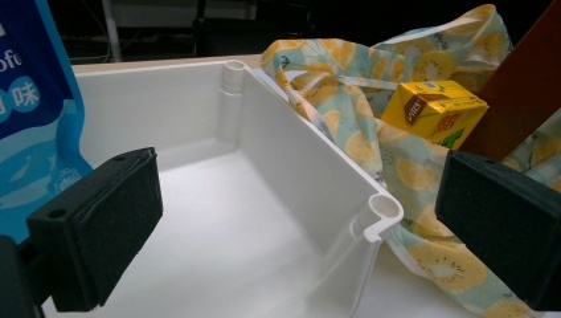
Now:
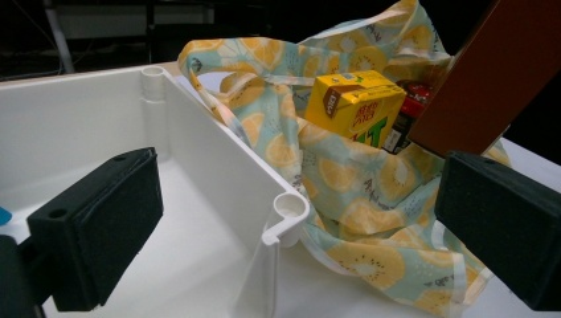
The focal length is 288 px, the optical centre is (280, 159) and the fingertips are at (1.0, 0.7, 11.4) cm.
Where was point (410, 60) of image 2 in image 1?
[479, 67]
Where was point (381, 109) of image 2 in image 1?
[461, 120]
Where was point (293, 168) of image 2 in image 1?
[374, 165]
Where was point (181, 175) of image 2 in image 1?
[249, 166]
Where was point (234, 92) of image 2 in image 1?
[309, 89]
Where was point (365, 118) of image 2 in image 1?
[445, 128]
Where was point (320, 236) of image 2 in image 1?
[403, 233]
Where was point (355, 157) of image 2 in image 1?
[435, 158]
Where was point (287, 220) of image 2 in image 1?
[385, 220]
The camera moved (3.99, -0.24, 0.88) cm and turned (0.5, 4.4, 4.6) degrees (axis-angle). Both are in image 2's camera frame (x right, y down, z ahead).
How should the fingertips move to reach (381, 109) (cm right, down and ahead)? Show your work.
Match in image 1: (461, 120)
Lens distortion: small
Without the rotation = (461, 120) rotated by (-0.5, -4.4, -4.6) degrees = (428, 111)
Shift in x = 428 - 381 = 47 px
Pixels from centre = 428 - 280 = 148 px
Depth = (focal length * move right - pixels from centre * move ahead) / shift = (288 * 3.99 - 148 * 0.88) / 47 = (1149.12 - 130.24) / 47 = 1018.88 / 47 = 21.7 cm
Right of the camera = (x - centre x) * depth / focal length = (381 - 280) * 21.7 / 288 = 7.6 cm
Down from the camera = (y - centre y) * depth / focal length = (109 - 159) * 21.7 / 288 = -3.8 cm
Offset = (right, down, depth) - fingertips = (7.6, -3.8, 21.7) - (1.0, 0.7, 11.4) = (6.6, -4.5, 10.3) cm
Is that point where the fingertips would close? no
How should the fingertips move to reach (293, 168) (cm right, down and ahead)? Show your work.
Match in image 1: (374, 165)
Lens distortion: small
Without the rotation = (374, 165) rotated by (-0.5, -4.4, -4.6) degrees = (350, 161)
Shift in x = 350 - 293 = 57 px
Pixels from centre = 350 - 280 = 70 px
Depth = (focal length * move right - pixels from centre * move ahead) / shift = (288 * 3.99 - 70 * 0.88) / 57 = (1149.12 - 61.6) / 57 = 1087.52 / 57 = 19.1 cm
Right of the camera = (x - centre x) * depth / focal length = (293 - 280) * 19.1 / 288 = 0.9 cm
Down from the camera = (y - centre y) * depth / focal length = (168 - 159) * 19.1 / 288 = 0.6 cm
Offset = (right, down, depth) - fingertips = (0.9, 0.6, 19.1) - (1.0, 0.7, 11.4) = (-0.1, -0.1, 7.7) cm
Is that point where the fingertips would close? no
